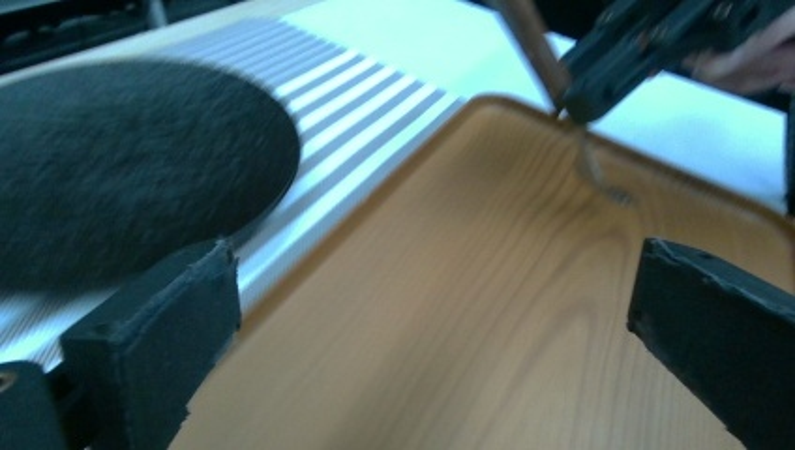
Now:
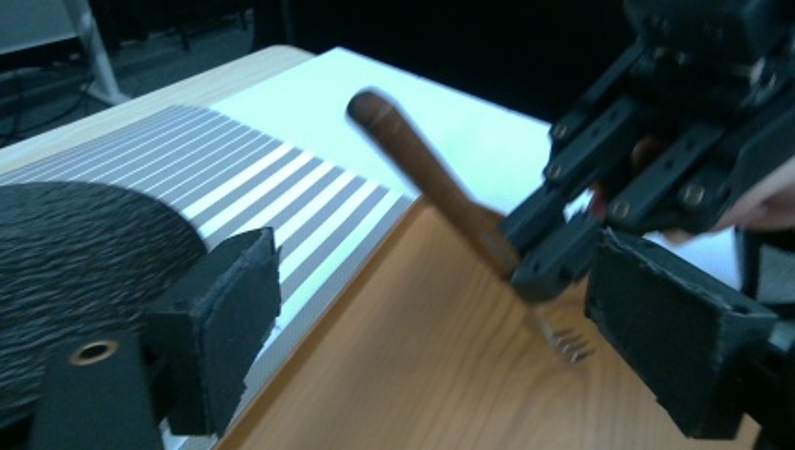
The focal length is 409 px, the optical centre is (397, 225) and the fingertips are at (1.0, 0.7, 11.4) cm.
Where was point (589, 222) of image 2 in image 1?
[632, 44]
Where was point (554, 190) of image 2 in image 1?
[604, 29]
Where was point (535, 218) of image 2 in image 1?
[588, 51]
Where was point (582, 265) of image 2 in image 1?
[622, 83]
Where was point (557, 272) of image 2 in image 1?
[603, 87]
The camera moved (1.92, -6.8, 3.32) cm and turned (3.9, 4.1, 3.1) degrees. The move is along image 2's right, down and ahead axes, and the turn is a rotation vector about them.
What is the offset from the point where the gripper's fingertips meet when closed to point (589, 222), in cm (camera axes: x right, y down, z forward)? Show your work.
Match in image 1: (632, 44)
Lens distortion: small
Corrected for the turn = (632, 44) rotated by (-3.9, -4.1, -3.1) degrees = (580, 71)
Shift in y = 71 - 222 = -151 px
Pixels from centre = 71 - 225 = -154 px
Depth = (focal length * move down - pixels from centre * move ahead) / shift = (409 * (-6.8) - (-154) * 3.32) / (-151) = (-2781.2 - (-511.28)) / (-151) = -2269.92 / (-151) = 15.0 cm
Right of the camera = (x - centre x) * depth / focal length = (589 - 397) * 15.0 / 409 = 7.0 cm
Down from the camera = (y - centre y) * depth / focal length = (222 - 225) * 15.0 / 409 = -0.1 cm
Offset = (right, down, depth) - fingertips = (7.0, -0.1, 15.0) - (1.0, 0.7, 11.4) = (6.0, -0.8, 3.6) cm
Between the fingers? no
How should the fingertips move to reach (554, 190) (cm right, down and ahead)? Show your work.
Match in image 1: (604, 29)
Lens distortion: small
Corrected for the turn = (604, 29) rotated by (-3.9, -4.1, -3.1) degrees = (554, 58)
Shift in y = 58 - 190 = -132 px
Pixels from centre = 58 - 225 = -167 px
Depth = (focal length * move down - pixels from centre * move ahead) / shift = (409 * (-6.8) - (-167) * 3.32) / (-132) = (-2781.2 - (-554.44)) / (-132) = -2226.76 / (-132) = 16.9 cm
Right of the camera = (x - centre x) * depth / focal length = (554 - 397) * 16.9 / 409 = 6.5 cm
Down from the camera = (y - centre y) * depth / focal length = (190 - 225) * 16.9 / 409 = -1.4 cm
Offset = (right, down, depth) - fingertips = (6.5, -1.4, 16.9) - (1.0, 0.7, 11.4) = (5.5, -2.1, 5.5) cm
Between the fingers? no
